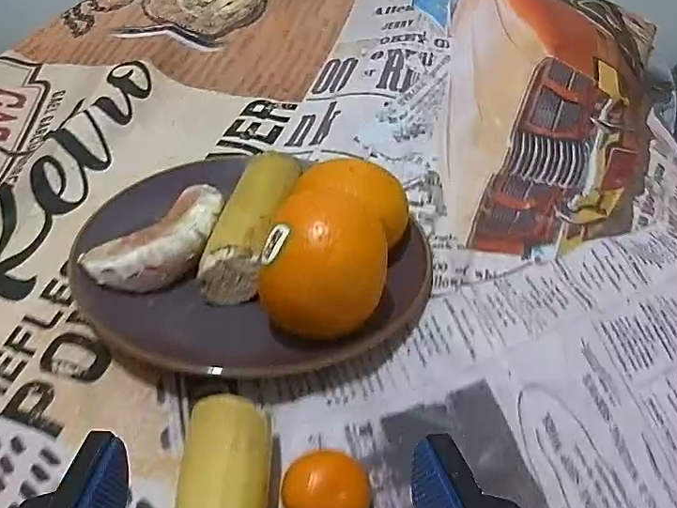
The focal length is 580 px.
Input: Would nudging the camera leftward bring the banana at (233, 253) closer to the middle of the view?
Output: yes
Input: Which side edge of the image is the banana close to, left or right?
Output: left
